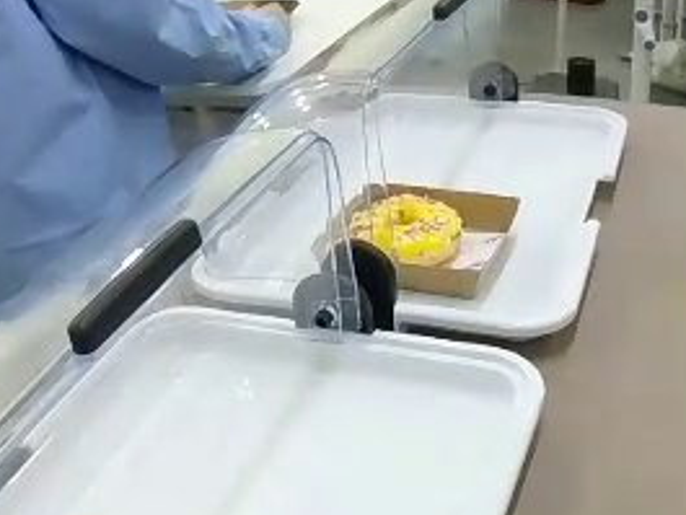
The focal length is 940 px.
- Measure the surface at (205, 298) to the surface at (485, 151), straight line. I need it in millimeters. No need to be exact.
- 365mm
- Measure the surface at (311, 267) to the surface at (177, 469), straight line. I need it in millimeters. No need to be exact.
- 236mm
- Measure the surface at (273, 115) to the surface at (537, 192), straight line. I need it in millimeters. No need to be exact.
- 350mm
